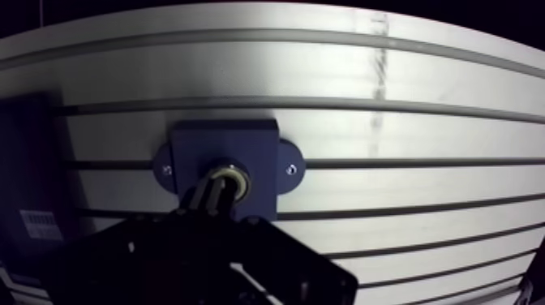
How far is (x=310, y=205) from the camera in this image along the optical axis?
0.868ft

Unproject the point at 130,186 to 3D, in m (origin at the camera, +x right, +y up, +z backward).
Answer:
(-0.119, -0.022, -0.249)

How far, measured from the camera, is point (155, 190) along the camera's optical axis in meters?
0.252

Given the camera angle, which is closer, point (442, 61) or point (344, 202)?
point (442, 61)

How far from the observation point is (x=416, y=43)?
216 millimetres

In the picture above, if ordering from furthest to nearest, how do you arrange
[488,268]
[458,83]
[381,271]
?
[488,268]
[381,271]
[458,83]

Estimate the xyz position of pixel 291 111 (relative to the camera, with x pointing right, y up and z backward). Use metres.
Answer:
(0.017, 0.037, -0.230)

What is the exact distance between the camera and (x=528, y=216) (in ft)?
0.975

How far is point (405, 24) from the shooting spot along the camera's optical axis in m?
0.205

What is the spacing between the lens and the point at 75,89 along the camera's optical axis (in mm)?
211

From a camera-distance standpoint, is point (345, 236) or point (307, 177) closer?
point (307, 177)

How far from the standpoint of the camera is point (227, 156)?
21.5cm

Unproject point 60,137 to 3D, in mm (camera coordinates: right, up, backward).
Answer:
(-182, 20, -227)

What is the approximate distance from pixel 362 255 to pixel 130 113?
0.832ft

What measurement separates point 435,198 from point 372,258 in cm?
8.8

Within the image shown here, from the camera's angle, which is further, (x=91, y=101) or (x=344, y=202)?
(x=344, y=202)

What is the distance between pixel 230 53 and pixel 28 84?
182mm

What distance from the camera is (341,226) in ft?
0.908

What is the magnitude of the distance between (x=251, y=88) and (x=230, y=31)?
4.5 centimetres

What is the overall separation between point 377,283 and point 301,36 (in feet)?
0.887

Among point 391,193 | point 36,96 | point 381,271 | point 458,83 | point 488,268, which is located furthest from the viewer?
point 488,268

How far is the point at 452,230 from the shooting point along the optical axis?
291mm

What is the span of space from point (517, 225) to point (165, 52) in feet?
1.441
